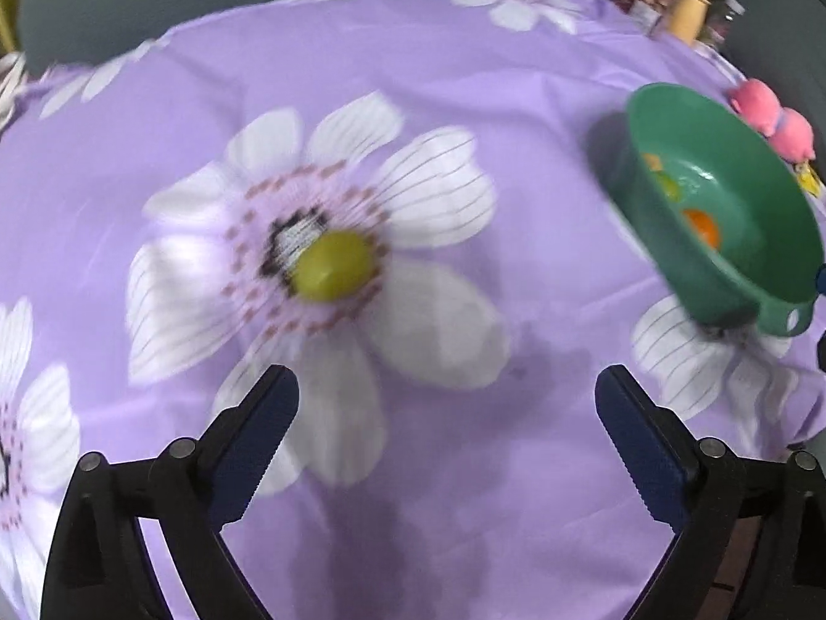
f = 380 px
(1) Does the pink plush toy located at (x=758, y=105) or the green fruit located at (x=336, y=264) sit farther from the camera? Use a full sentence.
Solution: In terms of distance to the camera, between the pink plush toy located at (x=758, y=105) and the green fruit located at (x=336, y=264) the larger belongs to the pink plush toy.
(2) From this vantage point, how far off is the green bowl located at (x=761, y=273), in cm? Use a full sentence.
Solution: The green bowl located at (x=761, y=273) has a depth from the camera of 25.0 cm.
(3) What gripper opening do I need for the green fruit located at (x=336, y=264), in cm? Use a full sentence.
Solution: The real width of the green fruit located at (x=336, y=264) is roughly 4.5 cm.
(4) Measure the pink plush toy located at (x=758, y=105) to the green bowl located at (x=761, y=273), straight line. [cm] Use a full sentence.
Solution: distance from the pink plush toy located at (x=758, y=105) to the green bowl located at (x=761, y=273) is roughly 37.3 cm
